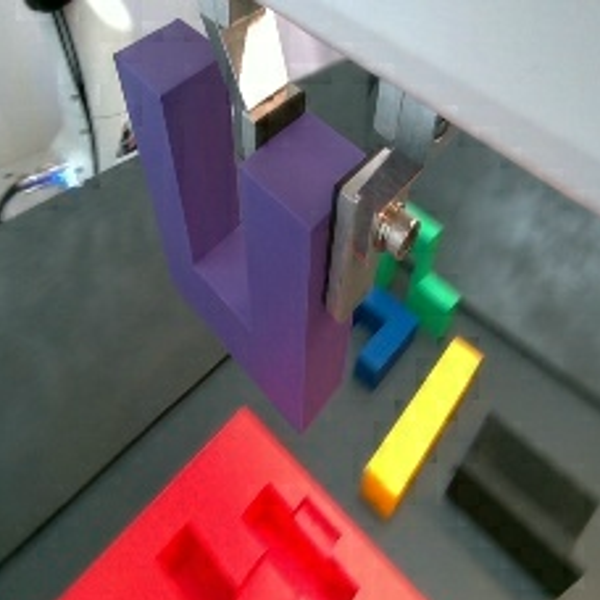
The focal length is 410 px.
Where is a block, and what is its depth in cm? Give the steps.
Pixel: (388, 475)
Opposite edges: (371, 503), (467, 346)
Apparent span = √((467 − 371)² + (503 − 346)²) = 184 px
Physical span ≈ 20.2 cm
Distance = focal length × physical span ÷ apparent span = 410 × 20.2 ÷ 184 = 45.0 cm
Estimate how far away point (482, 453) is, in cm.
46.3
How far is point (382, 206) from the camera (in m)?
0.109
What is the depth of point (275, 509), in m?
0.391
